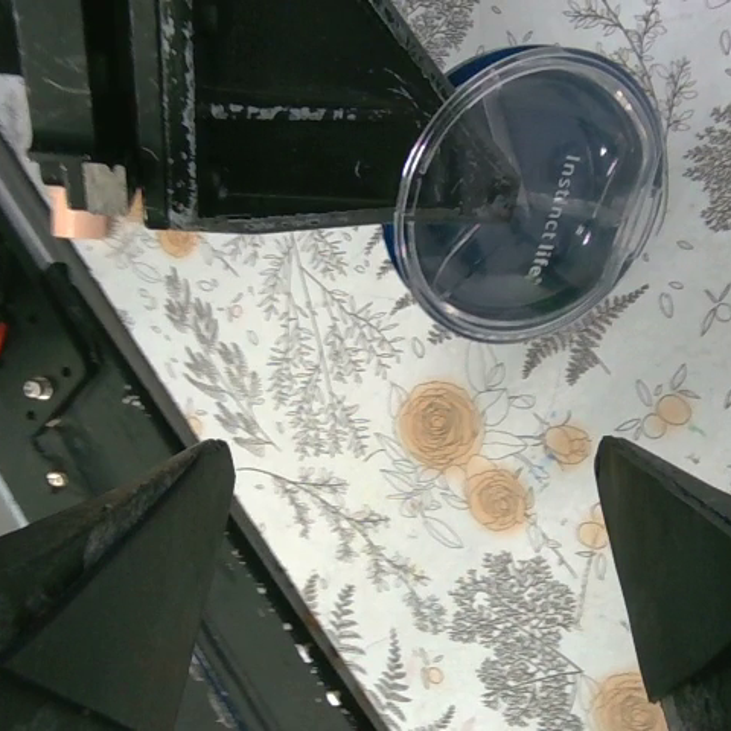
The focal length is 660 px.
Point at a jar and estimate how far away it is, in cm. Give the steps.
Location: (530, 191)
Opposite edges: (433, 319), (624, 70)
Size in the image = sqrt((624 - 433)^2 + (319 - 70)^2) = 314 px
Actual size: about 7.6 cm
Distance from the camera = focal length * actual size / size in the image = 660 * 7.6 / 314 = 16.0 cm
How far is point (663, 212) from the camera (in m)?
0.25
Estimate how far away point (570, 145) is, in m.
0.16
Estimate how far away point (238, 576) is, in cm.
34.1
